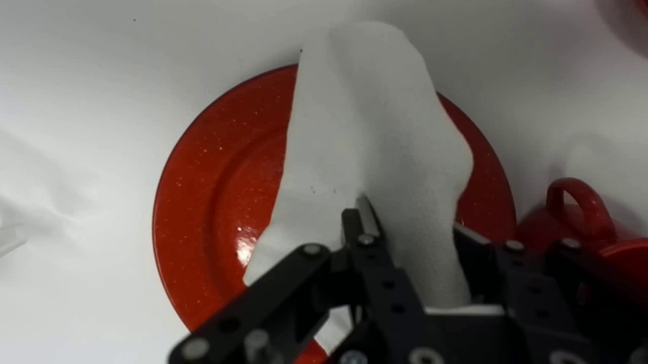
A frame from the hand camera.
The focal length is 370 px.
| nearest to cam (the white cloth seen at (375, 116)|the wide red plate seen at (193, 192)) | white cloth |
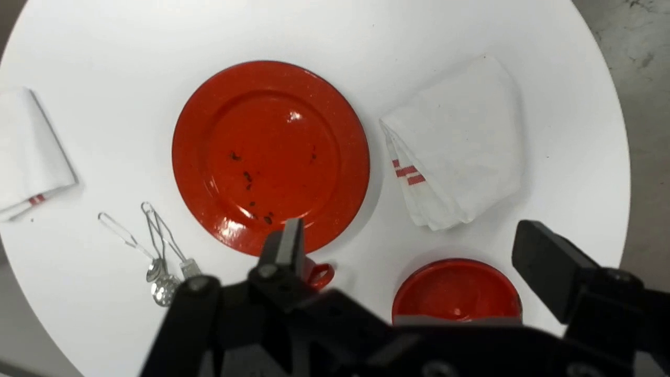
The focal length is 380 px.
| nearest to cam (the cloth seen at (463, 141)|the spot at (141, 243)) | cloth seen at (463, 141) |
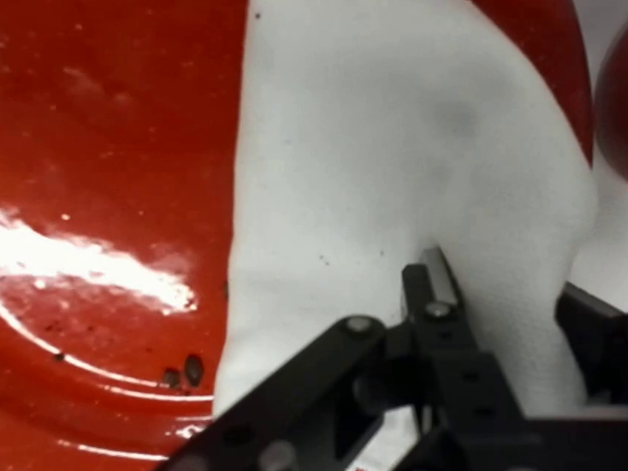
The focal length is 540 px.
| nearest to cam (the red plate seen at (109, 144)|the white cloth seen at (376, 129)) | white cloth |
